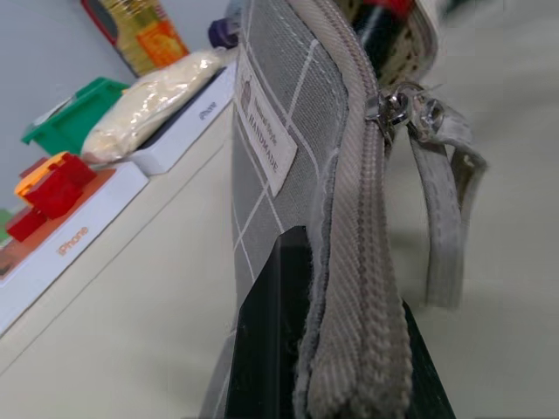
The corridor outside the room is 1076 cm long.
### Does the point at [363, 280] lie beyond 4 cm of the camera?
yes

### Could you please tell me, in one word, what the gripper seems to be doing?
Grasping

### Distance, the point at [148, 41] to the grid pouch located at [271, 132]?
approx. 51.9 cm

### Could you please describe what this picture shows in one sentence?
A grey zippered pouch with a white grid pattern is seen up close at the black gripper, above a pale surface, with white iPhone boxes, a green container and other colourful items in the background.

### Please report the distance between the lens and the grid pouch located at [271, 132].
approx. 11.3 cm

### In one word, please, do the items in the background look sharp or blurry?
Blurry

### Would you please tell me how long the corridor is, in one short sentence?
The corridor is 1076 cm long.

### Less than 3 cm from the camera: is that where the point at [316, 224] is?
no

